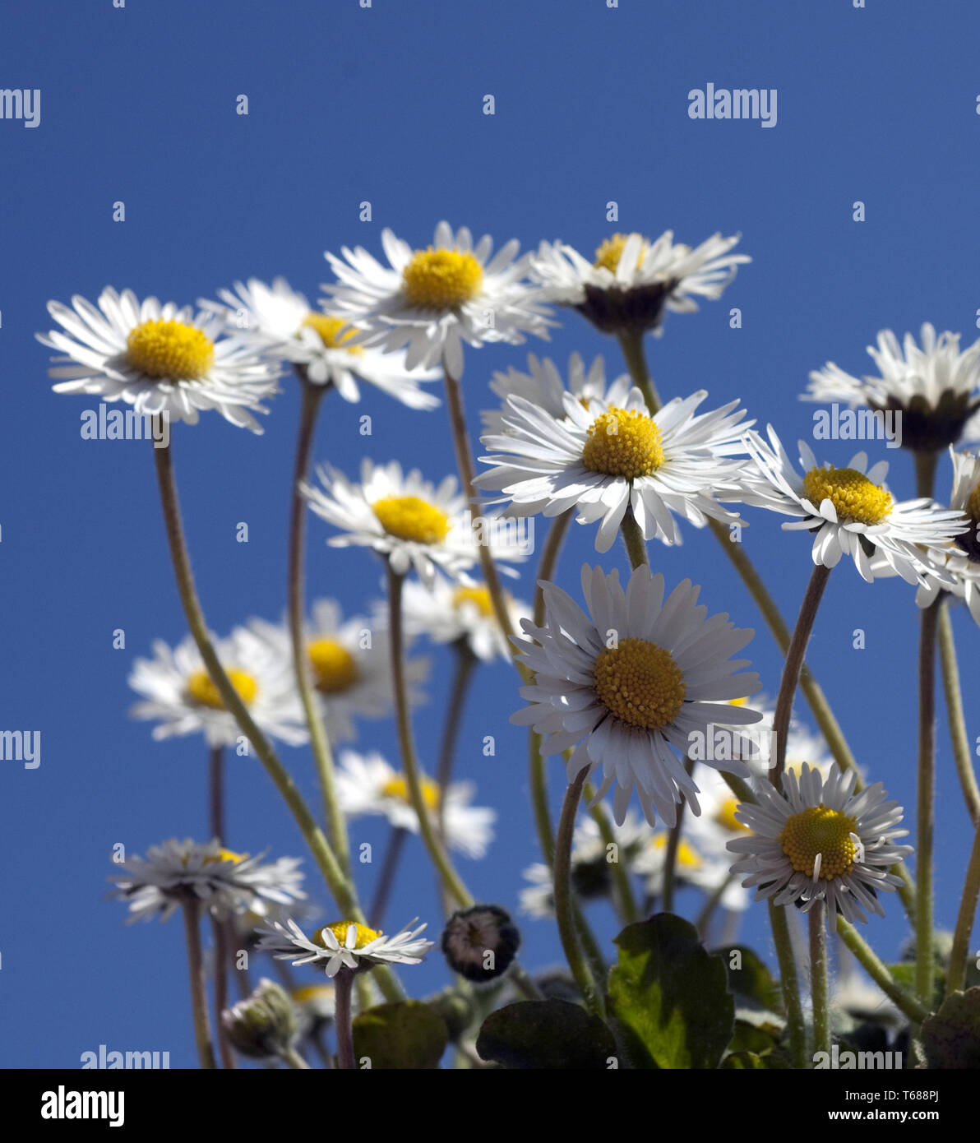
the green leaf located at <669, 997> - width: 11 mm.
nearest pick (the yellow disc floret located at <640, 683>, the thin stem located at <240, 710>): The yellow disc floret.
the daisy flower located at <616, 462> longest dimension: 23 mm.
